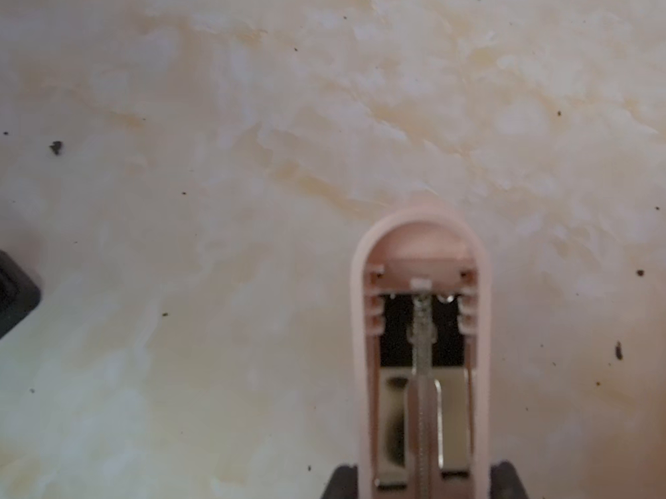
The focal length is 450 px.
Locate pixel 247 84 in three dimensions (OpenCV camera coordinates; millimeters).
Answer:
(-40, -78, 235)

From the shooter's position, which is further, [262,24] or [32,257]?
[262,24]

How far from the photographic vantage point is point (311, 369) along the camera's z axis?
0.179 m

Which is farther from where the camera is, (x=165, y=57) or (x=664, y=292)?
(x=165, y=57)

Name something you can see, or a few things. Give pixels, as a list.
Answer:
- smooth pink stapler (419, 251)

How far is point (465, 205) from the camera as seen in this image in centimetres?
19.7

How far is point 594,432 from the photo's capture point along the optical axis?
15.7 cm

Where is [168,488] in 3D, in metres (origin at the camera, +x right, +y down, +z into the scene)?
(-0.054, 0.077, 0.170)

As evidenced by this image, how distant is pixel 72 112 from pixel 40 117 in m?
0.014

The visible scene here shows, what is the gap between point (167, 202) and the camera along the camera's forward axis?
0.214 m

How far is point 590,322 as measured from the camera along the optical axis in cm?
17.1

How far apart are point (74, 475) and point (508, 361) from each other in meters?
0.160

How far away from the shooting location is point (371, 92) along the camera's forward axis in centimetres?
22.6

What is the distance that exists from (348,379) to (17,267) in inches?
5.47

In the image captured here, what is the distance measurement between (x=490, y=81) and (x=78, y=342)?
21.4 cm

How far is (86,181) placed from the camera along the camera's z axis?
222mm

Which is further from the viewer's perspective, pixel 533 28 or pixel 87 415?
pixel 533 28

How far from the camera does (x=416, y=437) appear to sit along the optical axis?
7.6 centimetres
